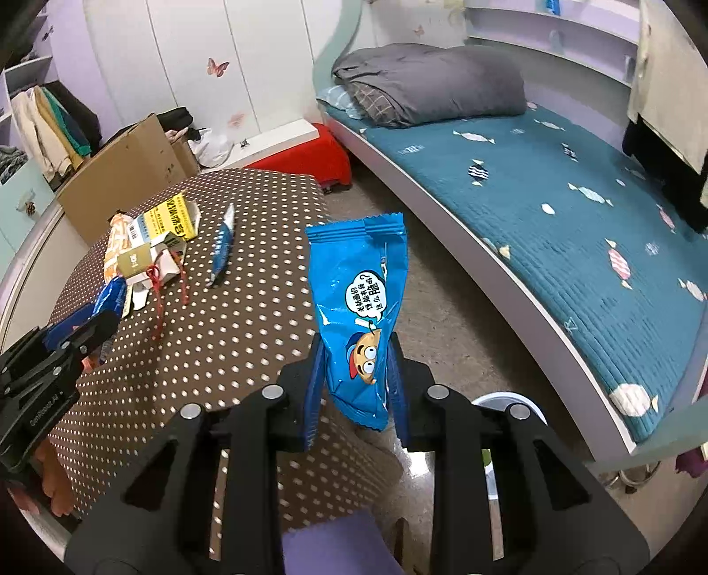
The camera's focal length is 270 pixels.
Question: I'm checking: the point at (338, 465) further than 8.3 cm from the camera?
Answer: yes

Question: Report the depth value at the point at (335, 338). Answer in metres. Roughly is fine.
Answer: 0.12 m

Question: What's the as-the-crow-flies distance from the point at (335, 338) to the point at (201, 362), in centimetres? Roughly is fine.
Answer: 13 cm

